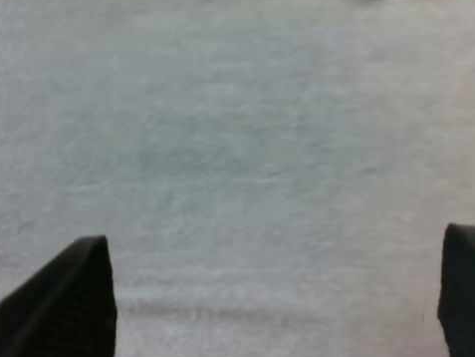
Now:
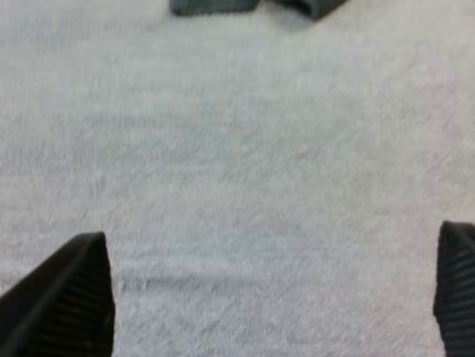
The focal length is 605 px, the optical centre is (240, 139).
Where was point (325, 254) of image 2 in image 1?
[392, 291]
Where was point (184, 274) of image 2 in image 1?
[254, 304]
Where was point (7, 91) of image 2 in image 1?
[71, 79]
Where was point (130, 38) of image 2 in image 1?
[189, 11]
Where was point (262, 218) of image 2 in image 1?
[329, 245]
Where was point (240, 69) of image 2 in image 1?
[306, 55]
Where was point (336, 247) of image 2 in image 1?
[404, 283]
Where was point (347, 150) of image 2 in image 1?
[420, 164]
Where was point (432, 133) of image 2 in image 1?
out of view
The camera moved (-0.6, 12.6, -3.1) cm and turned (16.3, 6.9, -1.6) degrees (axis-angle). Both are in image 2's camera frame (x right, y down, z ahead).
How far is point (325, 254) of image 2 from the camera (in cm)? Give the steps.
Same point in image 1: (392, 291)
Lens distortion: small
With the camera's turn undone = (392, 291) rotated by (-16.3, -6.9, 1.6) degrees = (323, 491)
Parallax in y = 491 − 254 = 237 px
Pixels from centre = 491 − 139 = 352 px
Depth = (focal length × move down − pixels from centre × move ahead) / parallax = (605 × 12.6 − 352 × (-3.1)) / 237 = (7623 − (-1091.2)) / 237 = 8714.2 / 237 = 36.8 cm
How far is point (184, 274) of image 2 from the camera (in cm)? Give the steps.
Same point in image 1: (254, 304)
Lens distortion: small
With the camera's turn undone = (254, 304) rotated by (-16.3, -6.9, 1.6) degrees = (170, 512)
Parallax in y = 512 − 274 = 238 px
Pixels from centre = 512 − 139 = 373 px
Depth = (focal length × move down − pixels from centre × move ahead) / parallax = (605 × 12.6 − 373 × (-3.1)) / 238 = (7623 − (-1156.3)) / 238 = 8779.3 / 238 = 36.9 cm
